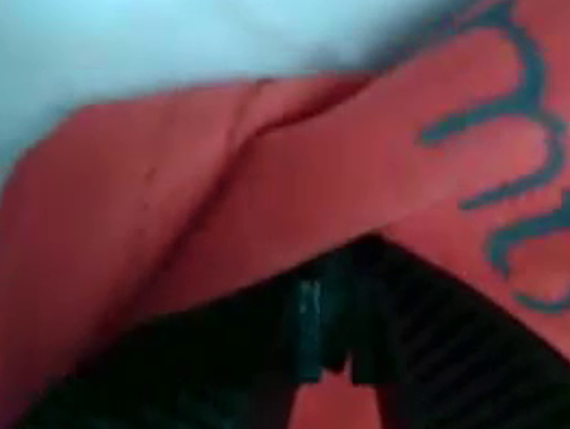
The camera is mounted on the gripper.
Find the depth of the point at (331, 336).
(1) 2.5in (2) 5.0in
2
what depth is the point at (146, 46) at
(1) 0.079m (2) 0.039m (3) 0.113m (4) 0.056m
3
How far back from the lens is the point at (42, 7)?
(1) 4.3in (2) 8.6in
1
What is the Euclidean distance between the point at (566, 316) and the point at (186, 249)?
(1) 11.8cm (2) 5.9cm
2
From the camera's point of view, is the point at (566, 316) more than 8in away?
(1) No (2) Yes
1
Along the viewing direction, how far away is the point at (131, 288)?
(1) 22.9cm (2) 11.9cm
2
